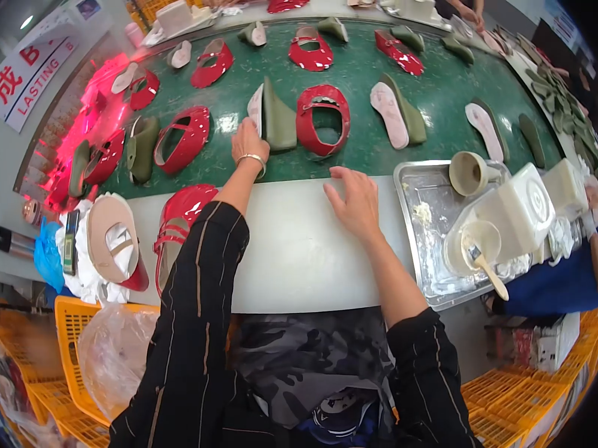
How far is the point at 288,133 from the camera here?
1.659 ft

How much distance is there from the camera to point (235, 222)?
0.316 m

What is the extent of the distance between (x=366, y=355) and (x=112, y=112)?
1.247 m

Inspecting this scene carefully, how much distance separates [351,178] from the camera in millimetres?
379

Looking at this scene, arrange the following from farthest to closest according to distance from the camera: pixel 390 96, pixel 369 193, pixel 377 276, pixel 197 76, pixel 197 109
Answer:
pixel 197 76
pixel 197 109
pixel 390 96
pixel 369 193
pixel 377 276

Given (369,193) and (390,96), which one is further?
(390,96)

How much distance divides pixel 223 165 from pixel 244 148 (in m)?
0.132

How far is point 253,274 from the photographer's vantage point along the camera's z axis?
1.221ft

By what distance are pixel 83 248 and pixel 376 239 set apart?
615mm

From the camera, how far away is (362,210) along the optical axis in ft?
1.195

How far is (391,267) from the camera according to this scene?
33.2 cm

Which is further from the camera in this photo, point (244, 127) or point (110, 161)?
point (110, 161)

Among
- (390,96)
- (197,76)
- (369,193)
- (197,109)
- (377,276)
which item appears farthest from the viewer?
(197,76)

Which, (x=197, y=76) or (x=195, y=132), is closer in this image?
(x=195, y=132)

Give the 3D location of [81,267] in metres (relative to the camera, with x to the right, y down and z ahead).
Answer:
(-0.522, 0.110, 0.360)

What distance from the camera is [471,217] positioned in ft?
1.192

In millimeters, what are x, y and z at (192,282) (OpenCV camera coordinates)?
(-118, 66, 231)

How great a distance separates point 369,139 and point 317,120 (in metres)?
0.140

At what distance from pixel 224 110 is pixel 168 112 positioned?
0.694ft

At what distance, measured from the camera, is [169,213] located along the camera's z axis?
16.40 inches

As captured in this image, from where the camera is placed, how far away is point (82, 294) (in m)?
0.371

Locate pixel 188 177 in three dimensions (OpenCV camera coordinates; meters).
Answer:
(-0.275, -0.116, 0.522)

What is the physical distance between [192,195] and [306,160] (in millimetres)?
267
